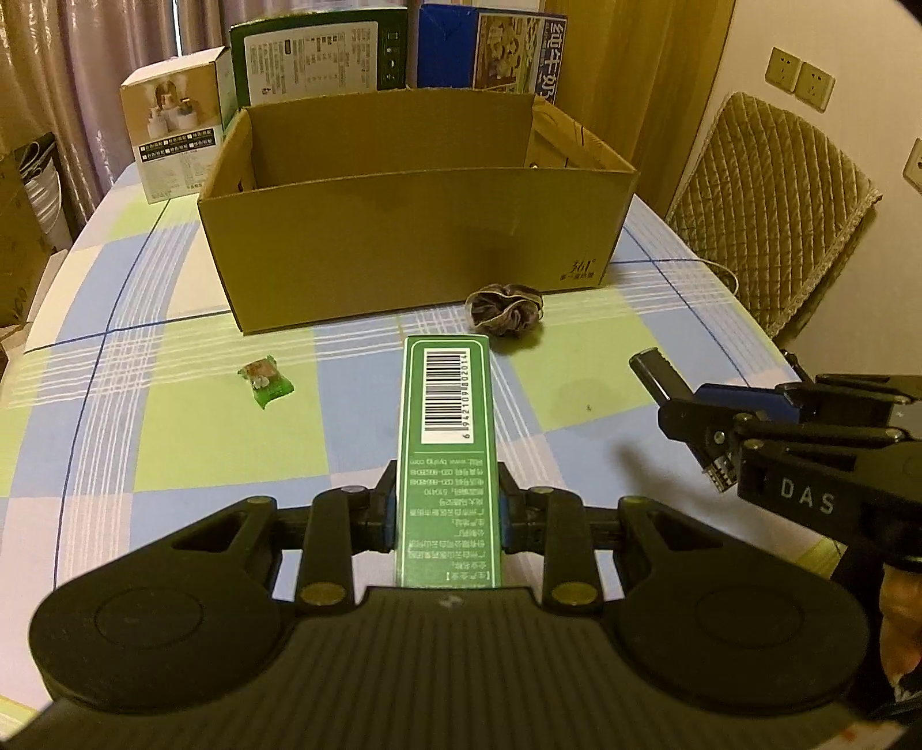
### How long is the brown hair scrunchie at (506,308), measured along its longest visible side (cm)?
~6.1cm

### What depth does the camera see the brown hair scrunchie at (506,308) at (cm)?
~32.6cm

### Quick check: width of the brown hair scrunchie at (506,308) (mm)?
~41mm

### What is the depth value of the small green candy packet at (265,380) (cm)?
~29.0cm

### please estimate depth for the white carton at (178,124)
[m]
~0.394m

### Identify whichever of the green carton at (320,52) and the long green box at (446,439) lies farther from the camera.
the green carton

